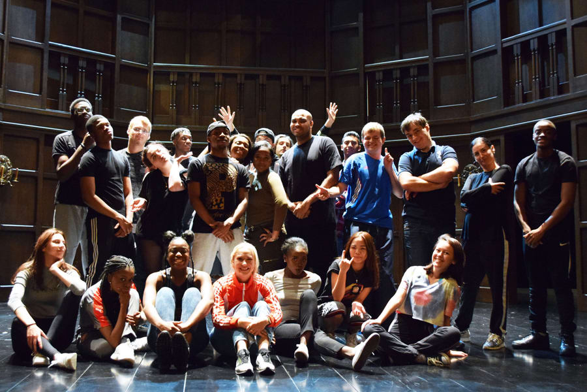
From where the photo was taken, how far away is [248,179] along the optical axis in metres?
3.64

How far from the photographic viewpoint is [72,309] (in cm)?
302

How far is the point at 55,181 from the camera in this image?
622 centimetres

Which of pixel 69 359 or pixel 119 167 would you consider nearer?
pixel 69 359

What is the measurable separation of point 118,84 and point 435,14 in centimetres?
413

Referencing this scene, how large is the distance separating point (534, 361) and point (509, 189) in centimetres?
111

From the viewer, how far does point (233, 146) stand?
3.83m

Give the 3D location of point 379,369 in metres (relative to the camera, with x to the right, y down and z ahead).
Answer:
(0.47, 0.95, 2.85)

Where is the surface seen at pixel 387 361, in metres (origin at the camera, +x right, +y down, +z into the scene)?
(0.54, 0.94, 2.98)

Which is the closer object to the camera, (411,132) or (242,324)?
(242,324)

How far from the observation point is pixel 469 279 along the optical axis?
347 cm

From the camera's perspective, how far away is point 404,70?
6879 mm

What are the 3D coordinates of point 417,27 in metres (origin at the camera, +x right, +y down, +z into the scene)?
(1.63, -2.21, 6.84)

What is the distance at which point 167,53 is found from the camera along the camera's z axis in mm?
6961

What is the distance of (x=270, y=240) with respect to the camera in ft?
11.9

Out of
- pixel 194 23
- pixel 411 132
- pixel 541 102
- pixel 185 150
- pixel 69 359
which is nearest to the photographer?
pixel 69 359

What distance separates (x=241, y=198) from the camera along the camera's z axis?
3.65 metres

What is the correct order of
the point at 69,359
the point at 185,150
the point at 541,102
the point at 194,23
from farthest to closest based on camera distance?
1. the point at 194,23
2. the point at 541,102
3. the point at 185,150
4. the point at 69,359

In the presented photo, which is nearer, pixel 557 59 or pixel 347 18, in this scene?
pixel 557 59

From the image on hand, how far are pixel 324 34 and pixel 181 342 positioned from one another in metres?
5.53

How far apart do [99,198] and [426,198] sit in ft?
7.15

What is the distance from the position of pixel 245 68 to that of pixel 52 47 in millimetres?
2346

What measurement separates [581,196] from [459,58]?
7.37 feet
